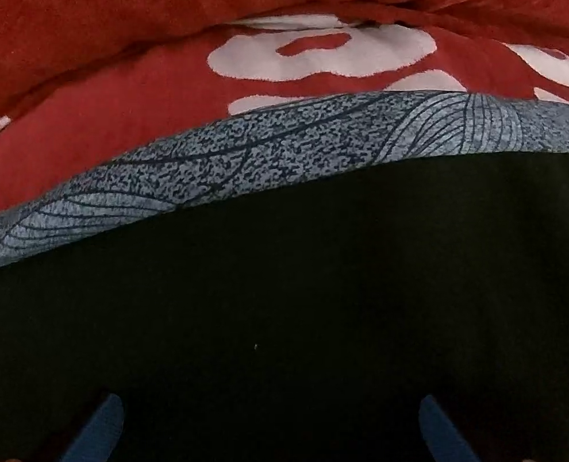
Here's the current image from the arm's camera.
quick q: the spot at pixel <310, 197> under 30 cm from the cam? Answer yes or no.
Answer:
Yes
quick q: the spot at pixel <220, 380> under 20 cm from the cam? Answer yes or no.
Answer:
Yes
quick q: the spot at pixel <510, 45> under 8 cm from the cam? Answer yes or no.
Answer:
No
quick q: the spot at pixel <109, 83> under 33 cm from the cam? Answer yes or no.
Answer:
Yes
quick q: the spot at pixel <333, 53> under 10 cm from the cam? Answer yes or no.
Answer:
No
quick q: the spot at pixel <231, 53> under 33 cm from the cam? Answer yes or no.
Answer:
Yes
